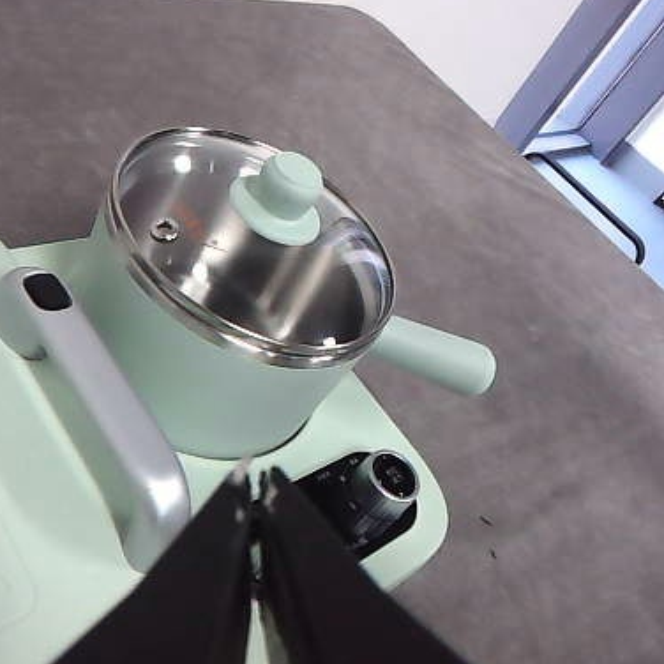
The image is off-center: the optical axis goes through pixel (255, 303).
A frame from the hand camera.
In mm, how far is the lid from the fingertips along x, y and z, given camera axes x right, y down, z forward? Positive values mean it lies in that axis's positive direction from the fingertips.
-12, -67, 265
